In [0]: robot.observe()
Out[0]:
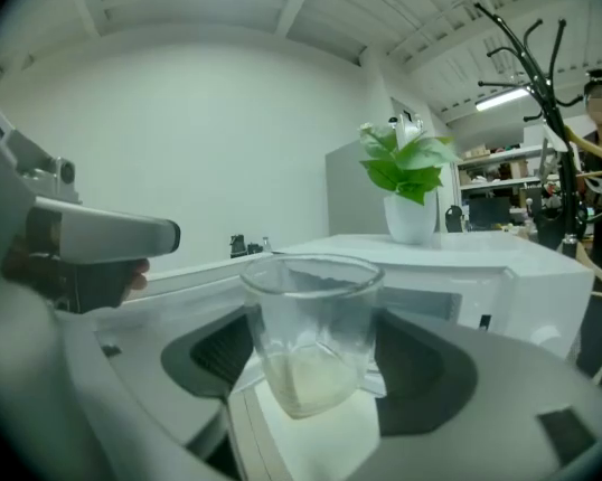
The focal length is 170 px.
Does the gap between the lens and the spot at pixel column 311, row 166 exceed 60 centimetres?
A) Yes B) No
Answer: A) Yes
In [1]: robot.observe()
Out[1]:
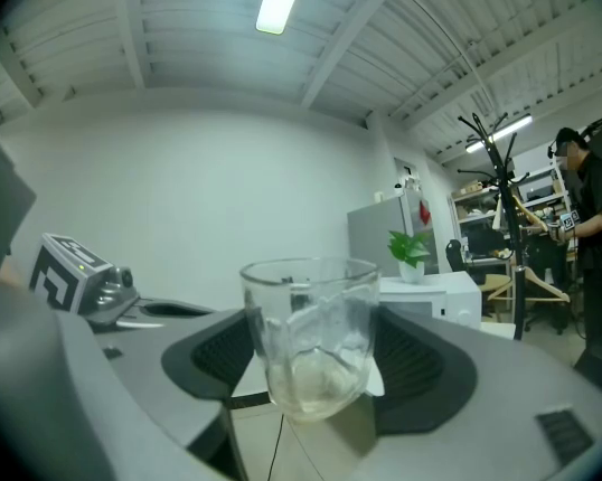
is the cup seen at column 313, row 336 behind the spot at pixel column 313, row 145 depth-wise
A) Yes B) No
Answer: B) No
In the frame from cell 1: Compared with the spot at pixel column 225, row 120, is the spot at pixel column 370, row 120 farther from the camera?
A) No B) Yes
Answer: B) Yes
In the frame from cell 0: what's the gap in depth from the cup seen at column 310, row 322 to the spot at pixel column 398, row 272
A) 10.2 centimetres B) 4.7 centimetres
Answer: A) 10.2 centimetres
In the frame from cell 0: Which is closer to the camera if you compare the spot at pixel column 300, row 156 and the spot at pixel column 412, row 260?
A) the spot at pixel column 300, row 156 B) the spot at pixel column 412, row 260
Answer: B) the spot at pixel column 412, row 260
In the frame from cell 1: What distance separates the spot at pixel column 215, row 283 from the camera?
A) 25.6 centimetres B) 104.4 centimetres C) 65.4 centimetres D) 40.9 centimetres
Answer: B) 104.4 centimetres
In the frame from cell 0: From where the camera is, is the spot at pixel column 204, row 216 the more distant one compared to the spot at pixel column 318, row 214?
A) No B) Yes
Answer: A) No
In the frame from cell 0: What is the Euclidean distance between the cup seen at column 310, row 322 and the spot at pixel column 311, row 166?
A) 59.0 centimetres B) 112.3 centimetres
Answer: B) 112.3 centimetres
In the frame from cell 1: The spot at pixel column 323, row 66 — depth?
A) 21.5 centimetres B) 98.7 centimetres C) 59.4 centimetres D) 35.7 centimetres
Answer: B) 98.7 centimetres
